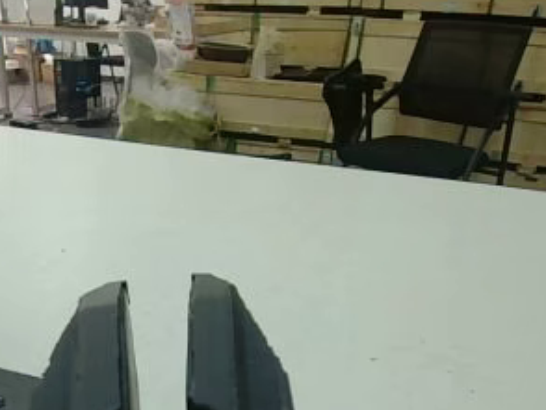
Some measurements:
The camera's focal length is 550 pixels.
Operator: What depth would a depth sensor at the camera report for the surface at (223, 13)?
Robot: ~3.10 m
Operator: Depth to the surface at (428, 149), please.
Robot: ~2.36 m
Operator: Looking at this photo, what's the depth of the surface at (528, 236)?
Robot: ~0.52 m
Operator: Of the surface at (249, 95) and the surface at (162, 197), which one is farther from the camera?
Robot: the surface at (249, 95)
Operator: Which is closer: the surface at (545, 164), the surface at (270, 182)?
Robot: the surface at (270, 182)
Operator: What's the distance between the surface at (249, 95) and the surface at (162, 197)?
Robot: ~2.39 m
